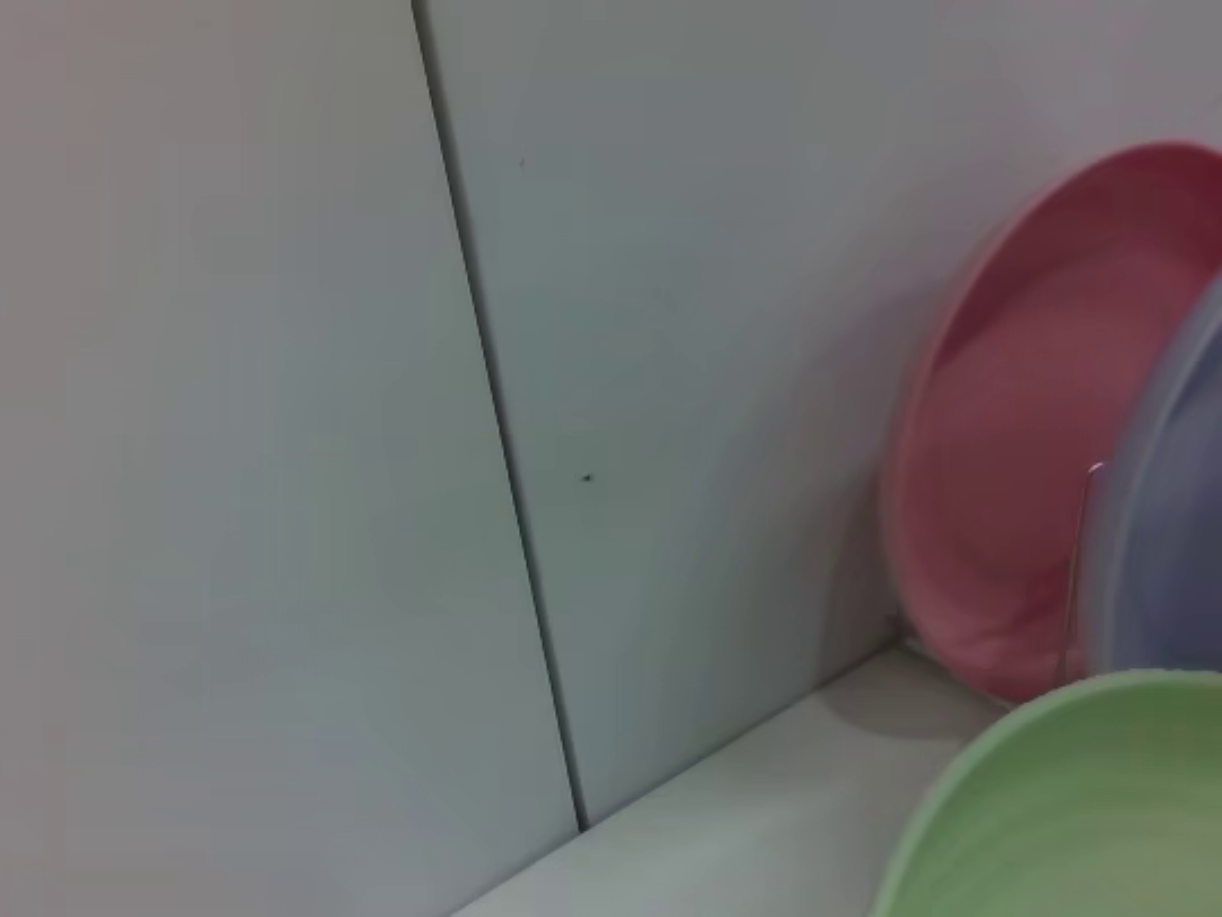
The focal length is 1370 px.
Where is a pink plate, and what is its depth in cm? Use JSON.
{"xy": [1010, 498], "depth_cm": 51.4}
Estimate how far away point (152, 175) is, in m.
0.330
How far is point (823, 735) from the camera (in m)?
0.523
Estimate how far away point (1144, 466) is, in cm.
39.7
